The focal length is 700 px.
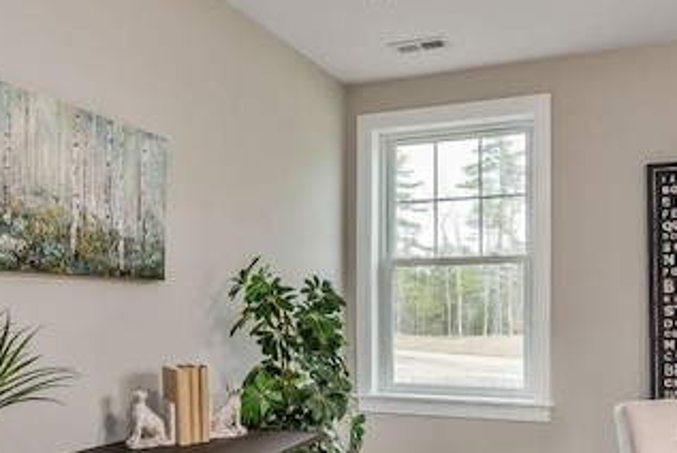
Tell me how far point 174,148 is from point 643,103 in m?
2.36

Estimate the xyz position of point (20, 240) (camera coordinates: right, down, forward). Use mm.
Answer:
(-942, 52, 2184)

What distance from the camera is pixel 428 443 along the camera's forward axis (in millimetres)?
3917

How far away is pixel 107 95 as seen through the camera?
8.49ft

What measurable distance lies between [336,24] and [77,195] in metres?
1.62

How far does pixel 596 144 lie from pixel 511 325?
1.08 meters

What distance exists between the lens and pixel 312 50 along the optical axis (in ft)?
12.6

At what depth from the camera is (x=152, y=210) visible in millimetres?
2709

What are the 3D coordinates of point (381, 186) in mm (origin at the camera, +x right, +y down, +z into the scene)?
(269, -228, 4309)

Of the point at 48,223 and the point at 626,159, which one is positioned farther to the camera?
the point at 626,159

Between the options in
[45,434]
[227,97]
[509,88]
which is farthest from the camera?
[509,88]

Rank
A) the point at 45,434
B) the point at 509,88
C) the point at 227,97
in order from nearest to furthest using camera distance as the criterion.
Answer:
the point at 45,434
the point at 227,97
the point at 509,88

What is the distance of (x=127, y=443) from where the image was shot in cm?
238

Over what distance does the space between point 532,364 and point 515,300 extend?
37 cm

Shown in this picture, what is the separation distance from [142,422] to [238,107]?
1.55 meters

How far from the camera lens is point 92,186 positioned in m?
2.46

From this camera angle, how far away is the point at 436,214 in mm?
4145

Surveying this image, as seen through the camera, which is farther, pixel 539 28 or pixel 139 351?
pixel 539 28

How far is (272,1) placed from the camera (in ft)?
10.7

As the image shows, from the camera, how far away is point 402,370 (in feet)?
13.6

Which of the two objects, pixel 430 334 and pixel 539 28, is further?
pixel 430 334

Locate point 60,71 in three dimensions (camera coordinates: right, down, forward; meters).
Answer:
(-0.89, -0.48, 2.42)

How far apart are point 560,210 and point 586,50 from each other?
2.75ft
